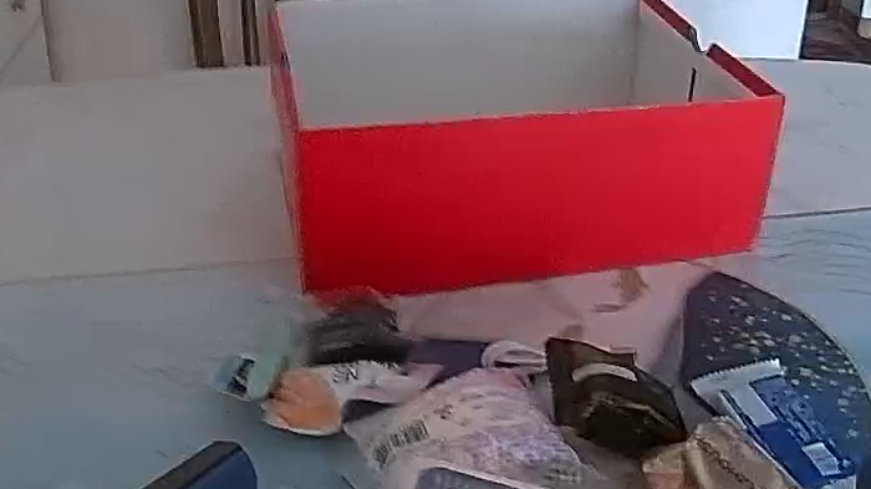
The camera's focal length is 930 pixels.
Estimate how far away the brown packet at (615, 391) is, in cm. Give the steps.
True size ≈ 4.2 cm
Edges: (591, 440), (632, 358)
Size in pixels = √((632 − 591)² + (440 − 358)²) = 92 px
Depth = focal length × true size ÷ size in pixels = 930 × 4.2 ÷ 92 = 42.5 cm
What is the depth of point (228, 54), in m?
1.28
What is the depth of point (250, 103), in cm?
71.8
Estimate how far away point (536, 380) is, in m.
0.46
